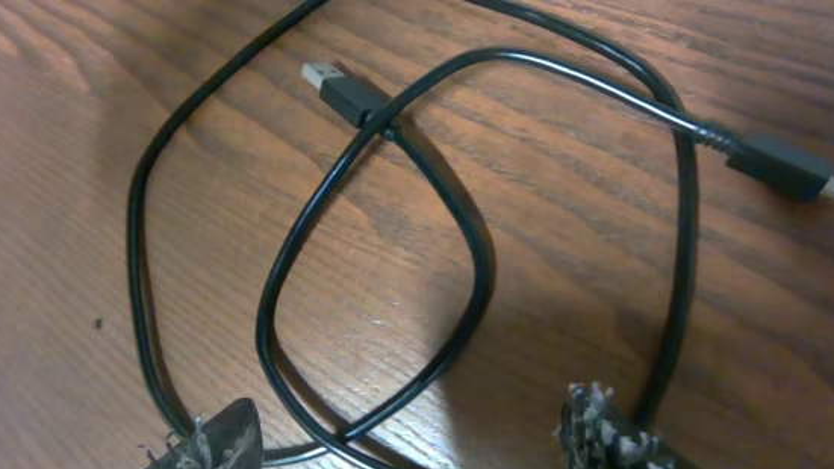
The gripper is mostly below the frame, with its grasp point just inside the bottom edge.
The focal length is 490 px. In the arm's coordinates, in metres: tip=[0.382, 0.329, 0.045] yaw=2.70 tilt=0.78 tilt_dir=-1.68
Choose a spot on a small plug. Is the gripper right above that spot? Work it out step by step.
Small plug: pixel (348, 93)
Where the gripper would land: (453, 441)
Offset right in the picture ≈ -0.029 m
Offset up in the picture ≈ 0.111 m
Picture right, in the arm's axes = (cos(yaw), sin(yaw)) = (cos(2.70), sin(2.70)) = (-0.904, 0.427)
Picture up, in the arm's axes = (-sin(yaw), cos(yaw)) = (-0.427, -0.904)
Move = offset right × picture right + offset up × picture up = -0.029 × (-0.904, 0.427) + 0.111 × (-0.427, -0.904) = (-0.021, -0.113) m
Target = tip + move = (0.382, 0.329) + (-0.021, -0.113) = (0.361, 0.216) m
Distance to move = √((-0.021)² + (-0.113)²) = 0.115 m
Lined up (within 0.02 m)? 0.115 ≥ 0.02, so no
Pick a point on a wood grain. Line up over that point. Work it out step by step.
Wood grain: pixel (56, 76)
Where the gripper would land: (453, 441)
Offset right in the picture ≈ -0.187 m
Offset up in the picture ≈ 0.162 m
Picture right, in the arm's axes = (cos(yaw), sin(yaw)) = (cos(2.70), sin(2.70)) = (-0.904, 0.427)
Picture up, in the arm's axes = (-sin(yaw), cos(yaw)) = (-0.427, -0.904)
Move = offset right × picture right + offset up × picture up = -0.187 × (-0.904, 0.427) + 0.162 × (-0.427, -0.904) = (0.100, -0.226) m
Target = tip + move = (0.382, 0.329) + (0.100, -0.226) = (0.482, 0.103) m
Distance to move = √(0.100² + (-0.226)²) = 0.247 m
Lined up already (within 0.02 m)? 0.247 ≥ 0.02, so no
